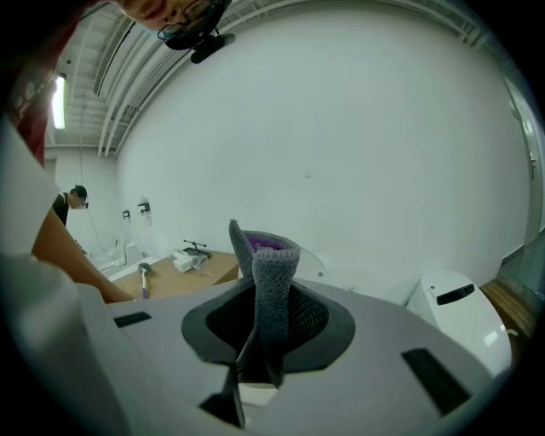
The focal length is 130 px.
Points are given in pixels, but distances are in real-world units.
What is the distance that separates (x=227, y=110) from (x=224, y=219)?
2.251ft

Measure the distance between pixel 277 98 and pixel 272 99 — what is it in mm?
29

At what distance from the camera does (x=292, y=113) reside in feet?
1.724

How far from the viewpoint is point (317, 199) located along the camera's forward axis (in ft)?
1.806

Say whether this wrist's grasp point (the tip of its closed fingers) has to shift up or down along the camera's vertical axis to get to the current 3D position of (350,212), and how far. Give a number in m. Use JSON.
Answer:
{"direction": "up", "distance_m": 0.071}

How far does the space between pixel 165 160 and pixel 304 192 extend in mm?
1231

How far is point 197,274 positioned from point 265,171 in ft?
2.068

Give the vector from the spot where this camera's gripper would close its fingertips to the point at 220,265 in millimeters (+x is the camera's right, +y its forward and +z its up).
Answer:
(-275, 543, -214)

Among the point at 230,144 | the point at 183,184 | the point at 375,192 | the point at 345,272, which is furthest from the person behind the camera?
the point at 183,184

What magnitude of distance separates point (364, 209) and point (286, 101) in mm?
648

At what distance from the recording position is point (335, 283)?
57.2cm

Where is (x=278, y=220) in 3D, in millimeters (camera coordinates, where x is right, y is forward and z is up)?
(35, 627, -22)

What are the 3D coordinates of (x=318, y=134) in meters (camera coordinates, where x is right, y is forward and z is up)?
(0.213, 0.504, 0.369)

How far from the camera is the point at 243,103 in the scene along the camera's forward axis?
0.599 metres

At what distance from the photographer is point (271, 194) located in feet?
2.038

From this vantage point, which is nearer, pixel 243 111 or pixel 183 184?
pixel 243 111

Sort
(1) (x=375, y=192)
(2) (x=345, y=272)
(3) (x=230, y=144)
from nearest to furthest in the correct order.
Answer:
(1) (x=375, y=192) < (2) (x=345, y=272) < (3) (x=230, y=144)

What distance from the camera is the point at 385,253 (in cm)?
46.6

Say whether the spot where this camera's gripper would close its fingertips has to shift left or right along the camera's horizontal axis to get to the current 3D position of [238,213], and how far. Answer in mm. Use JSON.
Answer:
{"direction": "left", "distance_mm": 176}

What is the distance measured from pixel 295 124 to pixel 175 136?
100.8 centimetres

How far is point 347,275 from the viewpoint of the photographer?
547 mm

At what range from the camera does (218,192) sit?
28.75 inches

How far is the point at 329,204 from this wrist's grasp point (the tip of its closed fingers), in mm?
513

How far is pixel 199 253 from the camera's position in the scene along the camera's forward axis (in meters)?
0.767

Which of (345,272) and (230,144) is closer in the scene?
(345,272)

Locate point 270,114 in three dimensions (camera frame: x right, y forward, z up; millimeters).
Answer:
(-7, 562, 529)

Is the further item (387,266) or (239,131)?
(239,131)
